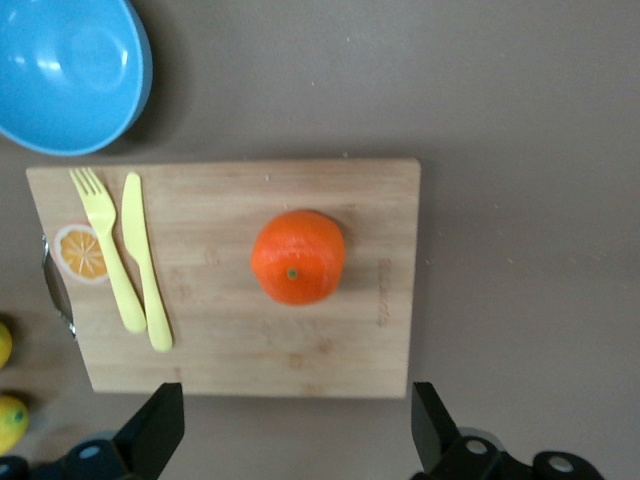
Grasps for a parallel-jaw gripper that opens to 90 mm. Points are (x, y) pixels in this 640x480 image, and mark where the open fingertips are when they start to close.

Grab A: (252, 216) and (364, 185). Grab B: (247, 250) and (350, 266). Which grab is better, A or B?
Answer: B

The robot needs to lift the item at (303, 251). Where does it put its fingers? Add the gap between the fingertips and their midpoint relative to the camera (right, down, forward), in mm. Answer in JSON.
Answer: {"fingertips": [[244, 242], [352, 269]], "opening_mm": 90, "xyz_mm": [-20, 10, 314]}

